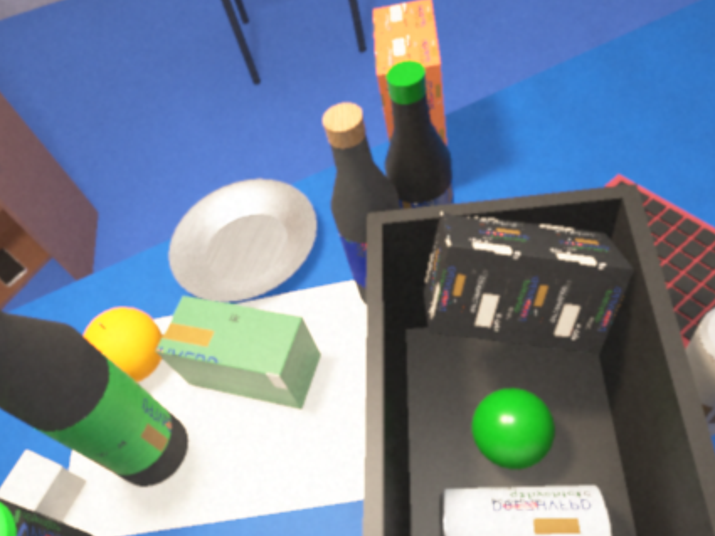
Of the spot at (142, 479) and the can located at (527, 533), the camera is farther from the spot at (142, 479).
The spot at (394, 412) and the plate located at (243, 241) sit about 346 mm from each other.
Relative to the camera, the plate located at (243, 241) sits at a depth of 721 mm.
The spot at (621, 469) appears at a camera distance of 496 mm.
